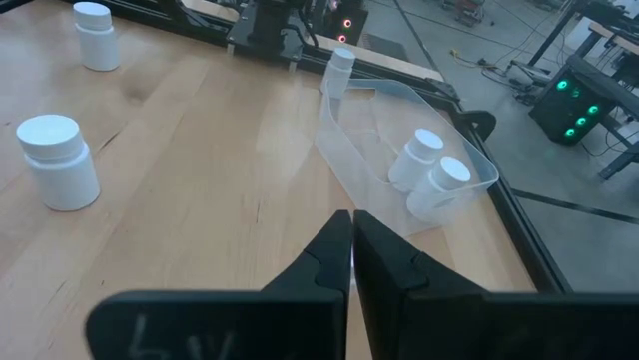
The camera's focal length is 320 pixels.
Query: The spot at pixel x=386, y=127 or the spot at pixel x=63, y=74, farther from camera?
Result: the spot at pixel x=386, y=127
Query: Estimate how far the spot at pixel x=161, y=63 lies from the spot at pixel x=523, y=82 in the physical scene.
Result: 4045 millimetres
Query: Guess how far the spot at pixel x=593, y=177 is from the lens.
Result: 2540 millimetres
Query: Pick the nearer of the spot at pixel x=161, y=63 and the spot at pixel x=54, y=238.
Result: the spot at pixel x=54, y=238
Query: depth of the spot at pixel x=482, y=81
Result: 3427 millimetres
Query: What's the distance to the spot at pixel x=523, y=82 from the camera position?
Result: 3529 millimetres
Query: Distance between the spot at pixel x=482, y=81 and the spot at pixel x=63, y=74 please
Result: 3782 millimetres
